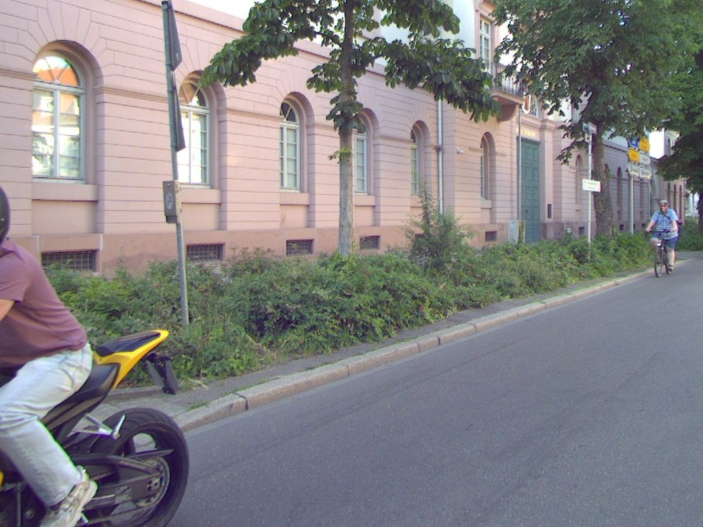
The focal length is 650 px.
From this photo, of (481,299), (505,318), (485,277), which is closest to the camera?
(505,318)

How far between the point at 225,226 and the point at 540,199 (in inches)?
771

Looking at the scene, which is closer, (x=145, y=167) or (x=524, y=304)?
(x=524, y=304)

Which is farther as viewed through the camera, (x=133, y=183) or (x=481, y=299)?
(x=133, y=183)

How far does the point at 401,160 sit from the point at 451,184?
2.66m

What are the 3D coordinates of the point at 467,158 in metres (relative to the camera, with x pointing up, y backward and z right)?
(3.53, -22.43, 4.03)

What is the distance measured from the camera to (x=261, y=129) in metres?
15.1

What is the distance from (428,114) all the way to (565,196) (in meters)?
12.2

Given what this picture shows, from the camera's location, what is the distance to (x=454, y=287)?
37.6ft

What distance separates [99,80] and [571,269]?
1045 centimetres

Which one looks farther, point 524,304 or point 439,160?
point 439,160

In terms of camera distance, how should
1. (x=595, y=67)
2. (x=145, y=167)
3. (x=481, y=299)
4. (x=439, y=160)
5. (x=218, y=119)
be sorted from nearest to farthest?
(x=481, y=299) → (x=145, y=167) → (x=218, y=119) → (x=595, y=67) → (x=439, y=160)

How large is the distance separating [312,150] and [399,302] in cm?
916

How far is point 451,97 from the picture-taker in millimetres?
9586

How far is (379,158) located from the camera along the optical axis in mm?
19224

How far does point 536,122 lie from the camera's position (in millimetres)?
29254

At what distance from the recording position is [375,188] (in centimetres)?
1937

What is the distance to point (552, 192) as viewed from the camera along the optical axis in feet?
100

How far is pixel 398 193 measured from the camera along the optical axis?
1999 centimetres

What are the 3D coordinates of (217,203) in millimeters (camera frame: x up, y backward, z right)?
(1289, -14427, -2996)

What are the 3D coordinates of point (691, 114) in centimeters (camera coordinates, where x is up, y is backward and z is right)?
(715, -3200, 1690)

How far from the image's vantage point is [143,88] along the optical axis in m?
12.5

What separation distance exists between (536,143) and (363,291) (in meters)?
24.1
